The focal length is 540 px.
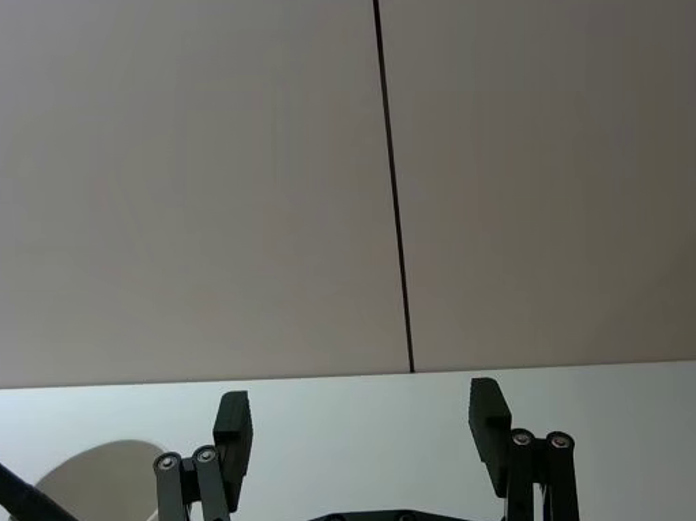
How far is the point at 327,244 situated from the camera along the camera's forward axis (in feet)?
1.633

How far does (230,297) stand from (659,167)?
398mm

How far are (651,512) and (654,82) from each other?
0.312m

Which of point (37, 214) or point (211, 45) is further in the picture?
point (37, 214)

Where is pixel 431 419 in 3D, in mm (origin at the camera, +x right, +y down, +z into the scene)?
(75, 144, 488)

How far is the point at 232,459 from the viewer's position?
157 mm

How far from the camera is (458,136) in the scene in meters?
0.437

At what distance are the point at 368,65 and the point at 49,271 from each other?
0.382m

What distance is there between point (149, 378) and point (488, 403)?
508mm

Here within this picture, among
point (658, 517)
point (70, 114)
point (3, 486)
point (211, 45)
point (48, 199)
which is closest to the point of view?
point (3, 486)

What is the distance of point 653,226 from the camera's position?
17.62 inches

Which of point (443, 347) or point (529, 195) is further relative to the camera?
point (443, 347)

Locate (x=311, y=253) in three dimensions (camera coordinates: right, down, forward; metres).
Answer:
(-0.034, -0.007, 0.504)

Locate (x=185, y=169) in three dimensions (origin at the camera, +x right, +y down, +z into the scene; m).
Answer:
(-0.146, -0.082, 0.481)

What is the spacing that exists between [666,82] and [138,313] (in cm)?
52.0

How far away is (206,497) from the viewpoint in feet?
0.474

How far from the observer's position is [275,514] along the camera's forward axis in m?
0.417

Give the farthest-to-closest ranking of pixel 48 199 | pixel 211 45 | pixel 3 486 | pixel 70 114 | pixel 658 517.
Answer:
pixel 48 199, pixel 70 114, pixel 211 45, pixel 658 517, pixel 3 486

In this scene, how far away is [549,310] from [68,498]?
1.340ft

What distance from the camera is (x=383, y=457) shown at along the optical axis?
0.456 m

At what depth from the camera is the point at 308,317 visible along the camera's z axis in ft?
1.758

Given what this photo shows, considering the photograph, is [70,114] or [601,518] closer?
[601,518]

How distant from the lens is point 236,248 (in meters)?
0.511
